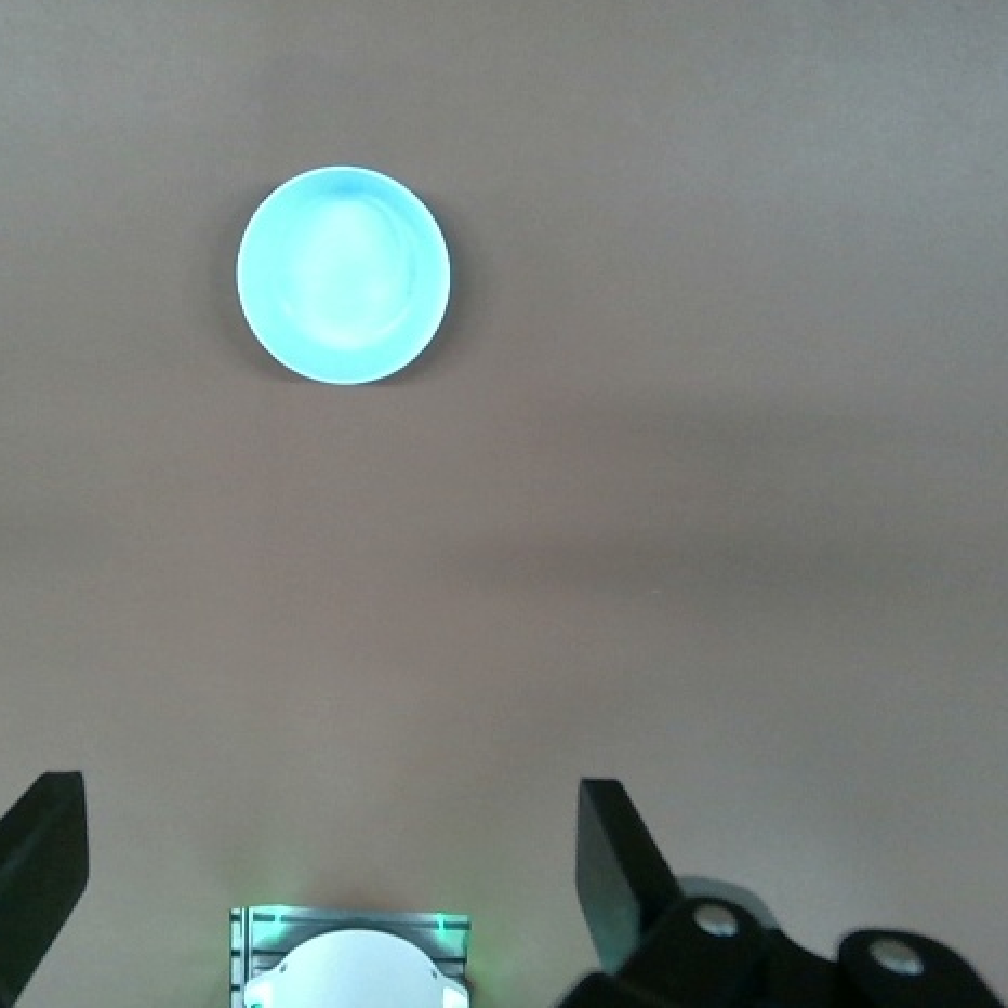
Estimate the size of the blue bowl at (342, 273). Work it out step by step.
Real size ≈ 12.2 cm
Opposite edges: (343, 167), (343, 383)
Size in pixels = 383 - 167 = 216 px
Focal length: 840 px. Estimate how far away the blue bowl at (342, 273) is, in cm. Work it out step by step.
Distance from the camera = focal length * real size / size in pixels = 840 * 12.2 / 216 = 47.4 cm
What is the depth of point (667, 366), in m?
0.531
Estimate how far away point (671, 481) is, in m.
0.556
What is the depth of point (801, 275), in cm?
51.3
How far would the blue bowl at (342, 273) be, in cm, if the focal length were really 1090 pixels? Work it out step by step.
Distance from the camera = focal length * real size / size in pixels = 1090 * 12.2 / 216 = 61.6 cm
